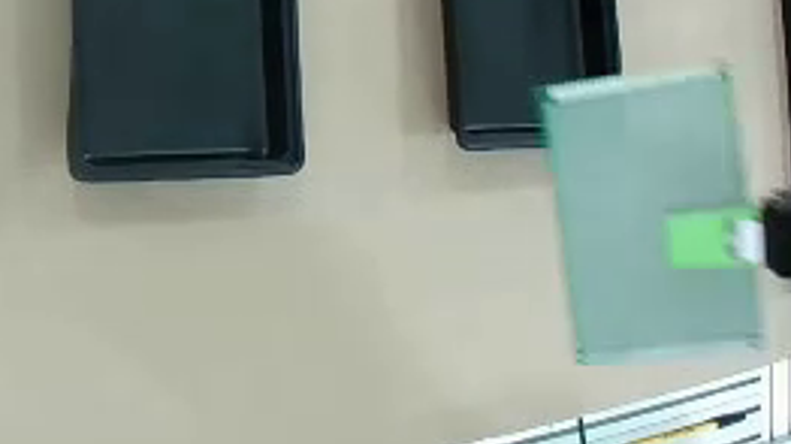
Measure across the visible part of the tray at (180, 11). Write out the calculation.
Real size ≈ 12.9 cm
Opposite edges: (72, 12), (292, 10)
Size in the image = sqrt((292 - 72)^2 + (12 - 10)^2) = 220 px
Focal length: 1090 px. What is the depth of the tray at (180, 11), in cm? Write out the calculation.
Distance = focal length * real size / size in the image = 1090 * 12.9 / 220 = 63.9 cm
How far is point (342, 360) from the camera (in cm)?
67.9
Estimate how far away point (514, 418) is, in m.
0.73
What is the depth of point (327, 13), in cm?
67.2
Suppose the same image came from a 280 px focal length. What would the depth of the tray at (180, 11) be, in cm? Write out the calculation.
Distance = focal length * real size / size in the image = 280 * 12.9 / 220 = 16.4 cm
